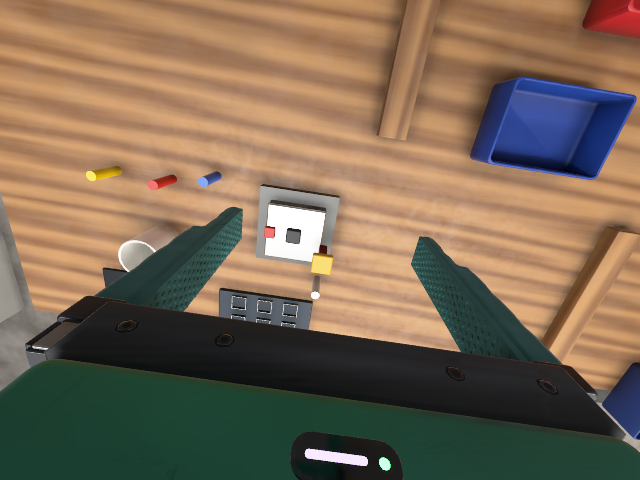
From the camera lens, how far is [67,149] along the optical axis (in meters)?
0.552

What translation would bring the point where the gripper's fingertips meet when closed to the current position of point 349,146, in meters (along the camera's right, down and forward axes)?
(0.049, -0.175, 0.324)

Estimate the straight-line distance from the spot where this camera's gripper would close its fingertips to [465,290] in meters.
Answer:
0.099

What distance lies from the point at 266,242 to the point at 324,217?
0.126 meters

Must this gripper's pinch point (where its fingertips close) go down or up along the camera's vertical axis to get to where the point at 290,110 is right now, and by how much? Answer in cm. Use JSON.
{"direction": "up", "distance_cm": 23.4}

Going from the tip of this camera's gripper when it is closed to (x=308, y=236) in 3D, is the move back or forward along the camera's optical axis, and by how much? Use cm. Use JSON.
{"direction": "forward", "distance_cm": 33.9}

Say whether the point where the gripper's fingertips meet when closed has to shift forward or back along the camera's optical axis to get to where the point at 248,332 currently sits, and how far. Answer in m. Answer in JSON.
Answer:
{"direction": "back", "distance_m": 0.135}

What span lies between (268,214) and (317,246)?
113 mm

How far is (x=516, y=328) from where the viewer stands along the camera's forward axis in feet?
0.369

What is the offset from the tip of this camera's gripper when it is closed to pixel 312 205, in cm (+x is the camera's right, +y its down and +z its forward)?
(-2.2, -6.6, 34.9)

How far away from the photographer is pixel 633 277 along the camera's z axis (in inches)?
24.17

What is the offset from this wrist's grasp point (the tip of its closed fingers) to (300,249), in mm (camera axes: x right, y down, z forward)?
(-46, 21, 350)

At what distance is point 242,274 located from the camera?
2.114 feet

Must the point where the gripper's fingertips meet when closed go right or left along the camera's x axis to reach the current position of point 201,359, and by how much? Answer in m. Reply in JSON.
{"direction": "left", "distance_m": 0.034}

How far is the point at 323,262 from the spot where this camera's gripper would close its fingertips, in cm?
28.2

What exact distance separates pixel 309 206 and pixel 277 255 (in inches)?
4.66

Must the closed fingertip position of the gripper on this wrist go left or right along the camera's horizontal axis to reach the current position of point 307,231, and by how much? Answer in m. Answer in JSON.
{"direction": "left", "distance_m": 0.031}

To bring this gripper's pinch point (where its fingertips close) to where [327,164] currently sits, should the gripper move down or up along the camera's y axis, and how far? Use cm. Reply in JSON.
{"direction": "up", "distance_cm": 14.5}

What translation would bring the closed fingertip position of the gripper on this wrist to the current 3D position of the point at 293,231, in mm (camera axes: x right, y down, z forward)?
(-57, -14, 322)

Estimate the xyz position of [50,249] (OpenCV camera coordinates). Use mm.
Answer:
(-611, 22, 637)
